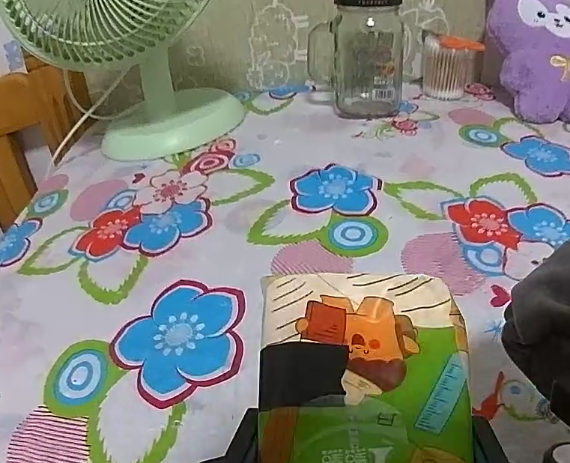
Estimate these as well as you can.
By my estimate, the point at (x=379, y=33) is 443 millimetres from the camera.
Seen from the camera, the point at (x=350, y=257) lies at a depth of 302 millimetres.
From where the picture was taken, the point at (x=202, y=235) is about 343 millimetres away.
The scene depth at the point at (x=357, y=46) is 451 millimetres.
The camera sees the point at (x=365, y=334) at a depth of 116 millimetres.
